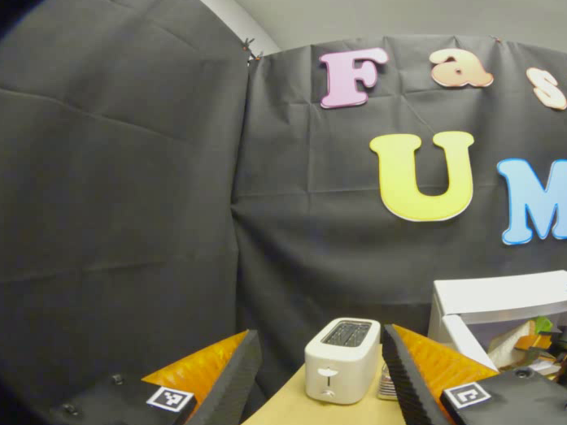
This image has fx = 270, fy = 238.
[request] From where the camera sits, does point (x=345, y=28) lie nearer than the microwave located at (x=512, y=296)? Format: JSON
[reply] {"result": false}
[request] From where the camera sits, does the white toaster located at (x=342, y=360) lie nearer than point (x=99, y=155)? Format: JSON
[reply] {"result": true}
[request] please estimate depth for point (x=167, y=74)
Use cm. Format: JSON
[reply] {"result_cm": 70.0}
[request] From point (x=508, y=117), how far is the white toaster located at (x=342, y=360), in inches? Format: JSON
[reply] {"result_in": 40.7}
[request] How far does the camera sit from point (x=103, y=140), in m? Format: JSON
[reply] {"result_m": 0.529}
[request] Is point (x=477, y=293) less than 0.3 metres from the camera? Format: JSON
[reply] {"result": false}
